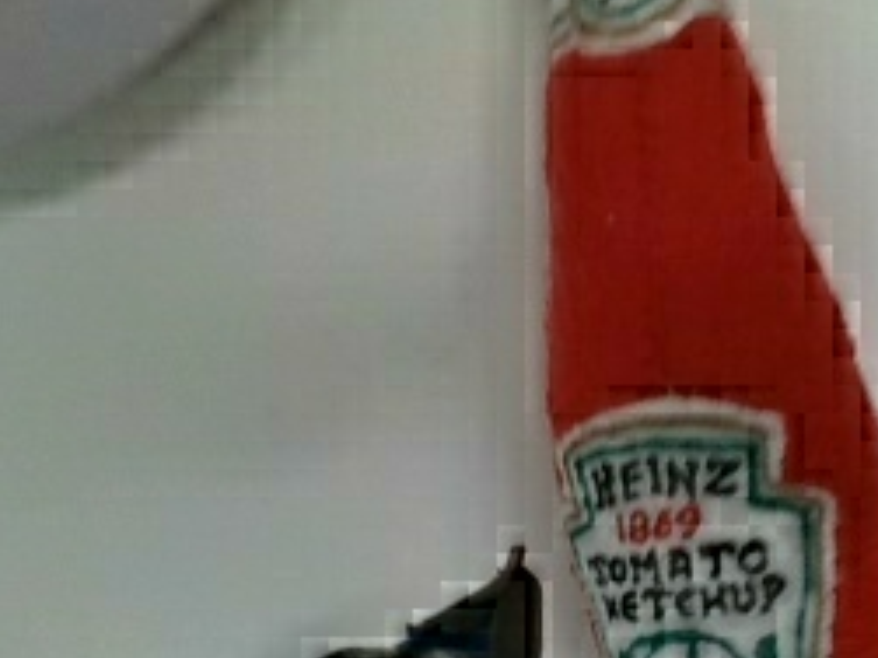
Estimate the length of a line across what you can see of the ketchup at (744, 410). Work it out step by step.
Real size: about 5.1 cm
Opposite edges: (559, 444), (865, 388)
Size in the image = sqrt((865 - 559)^2 + (444 - 388)^2) = 311 px
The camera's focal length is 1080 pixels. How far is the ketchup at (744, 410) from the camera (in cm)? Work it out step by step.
Distance from the camera = focal length * real size / size in the image = 1080 * 5.1 / 311 = 17.7 cm
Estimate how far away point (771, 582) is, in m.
0.18
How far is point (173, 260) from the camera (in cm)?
22.0
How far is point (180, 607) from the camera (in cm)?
22.0
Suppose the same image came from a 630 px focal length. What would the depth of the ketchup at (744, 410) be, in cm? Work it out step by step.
Distance from the camera = focal length * real size / size in the image = 630 * 5.1 / 311 = 10.3 cm
